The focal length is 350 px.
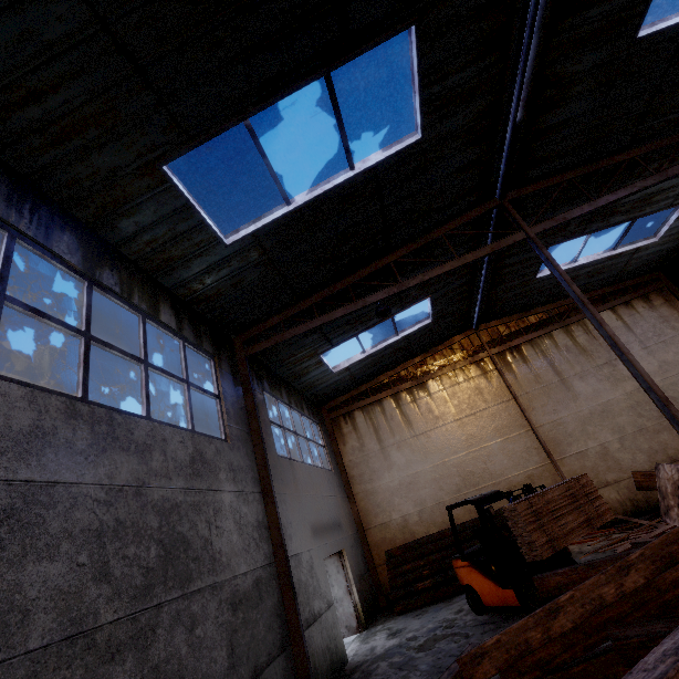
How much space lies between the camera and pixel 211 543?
5.53 m

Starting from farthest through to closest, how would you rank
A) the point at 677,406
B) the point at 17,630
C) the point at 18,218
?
the point at 677,406 → the point at 18,218 → the point at 17,630

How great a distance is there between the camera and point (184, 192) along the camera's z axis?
19.1 ft

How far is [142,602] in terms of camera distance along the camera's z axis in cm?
402

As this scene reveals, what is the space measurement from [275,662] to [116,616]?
11.7 ft

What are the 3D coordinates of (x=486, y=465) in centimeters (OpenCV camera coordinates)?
(582, 499, 1415)

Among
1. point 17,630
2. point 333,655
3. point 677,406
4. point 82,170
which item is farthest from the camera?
point 677,406

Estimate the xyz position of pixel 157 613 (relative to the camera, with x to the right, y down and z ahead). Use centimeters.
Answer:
(-212, 318, 415)

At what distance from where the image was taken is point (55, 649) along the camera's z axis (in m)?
3.07

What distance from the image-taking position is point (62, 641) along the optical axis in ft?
10.3

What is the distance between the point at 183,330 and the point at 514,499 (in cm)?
794

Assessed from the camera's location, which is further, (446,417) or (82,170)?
(446,417)

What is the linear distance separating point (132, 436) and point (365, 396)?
12.4 meters

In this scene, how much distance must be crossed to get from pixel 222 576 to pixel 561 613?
4528mm

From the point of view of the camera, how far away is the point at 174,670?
4064 mm

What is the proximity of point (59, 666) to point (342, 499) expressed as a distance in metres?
11.7

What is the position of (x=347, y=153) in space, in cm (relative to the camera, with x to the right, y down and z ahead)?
(15, -350, 660)

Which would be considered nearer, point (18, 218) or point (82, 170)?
point (18, 218)

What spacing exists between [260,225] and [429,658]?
30.4ft

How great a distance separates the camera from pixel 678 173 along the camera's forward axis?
8.28 metres

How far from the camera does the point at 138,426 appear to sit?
16.5 feet

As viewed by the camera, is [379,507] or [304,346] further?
[379,507]

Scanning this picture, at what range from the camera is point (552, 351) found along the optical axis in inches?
600
